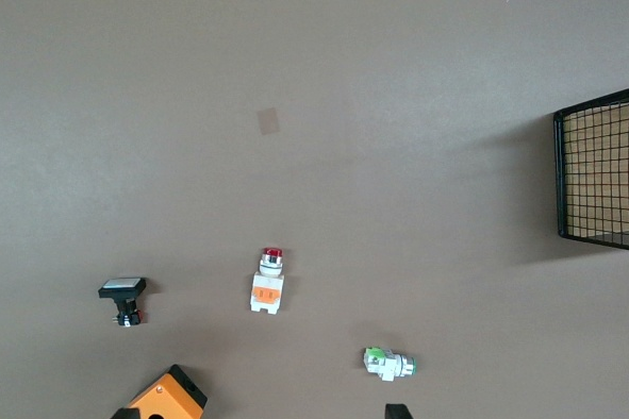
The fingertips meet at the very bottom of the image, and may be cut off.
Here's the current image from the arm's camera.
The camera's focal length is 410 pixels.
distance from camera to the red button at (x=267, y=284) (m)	0.52
